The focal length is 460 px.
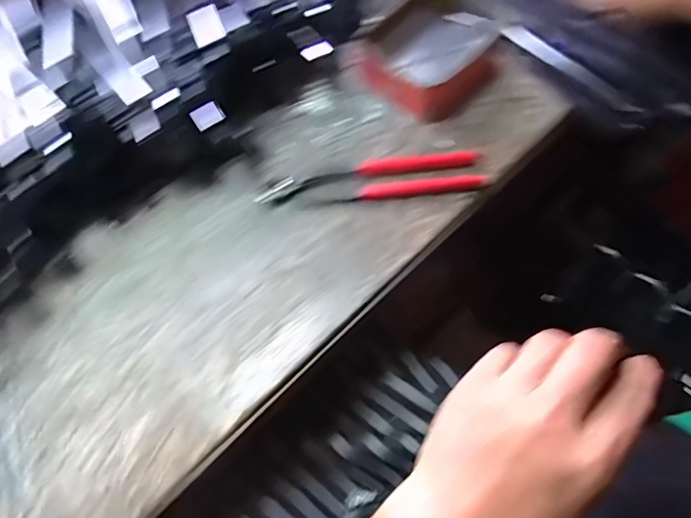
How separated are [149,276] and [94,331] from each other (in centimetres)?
6.3

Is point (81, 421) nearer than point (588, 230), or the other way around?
point (81, 421)

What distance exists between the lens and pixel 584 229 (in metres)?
0.947

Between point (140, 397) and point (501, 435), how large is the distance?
284 mm

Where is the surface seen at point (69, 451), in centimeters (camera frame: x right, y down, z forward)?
(-20.9, 14.5, 34.5)

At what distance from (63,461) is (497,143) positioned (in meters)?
0.443

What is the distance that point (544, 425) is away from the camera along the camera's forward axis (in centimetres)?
19.0

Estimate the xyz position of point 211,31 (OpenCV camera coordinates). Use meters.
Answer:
(-0.109, -0.184, 0.369)

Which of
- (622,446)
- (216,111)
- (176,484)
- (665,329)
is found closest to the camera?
(622,446)

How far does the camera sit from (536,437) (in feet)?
0.617

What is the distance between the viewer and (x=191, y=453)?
0.341 meters

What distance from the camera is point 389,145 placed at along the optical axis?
1.420 feet

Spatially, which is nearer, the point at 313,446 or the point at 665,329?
the point at 313,446

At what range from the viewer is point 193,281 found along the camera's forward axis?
0.383 meters

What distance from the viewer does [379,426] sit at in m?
0.465

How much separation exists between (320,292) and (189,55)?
0.220 meters

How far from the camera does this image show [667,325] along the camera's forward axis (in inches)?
36.06

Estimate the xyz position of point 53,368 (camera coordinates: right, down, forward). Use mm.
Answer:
(-239, 90, 372)

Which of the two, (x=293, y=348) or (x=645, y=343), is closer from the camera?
(x=293, y=348)

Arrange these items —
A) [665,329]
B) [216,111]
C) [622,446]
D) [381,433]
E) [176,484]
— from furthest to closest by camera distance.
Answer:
[665,329] > [381,433] > [216,111] > [176,484] > [622,446]

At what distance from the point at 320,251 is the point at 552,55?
0.302 metres

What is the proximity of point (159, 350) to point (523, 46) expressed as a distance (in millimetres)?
452

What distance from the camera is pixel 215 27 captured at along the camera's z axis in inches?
14.61
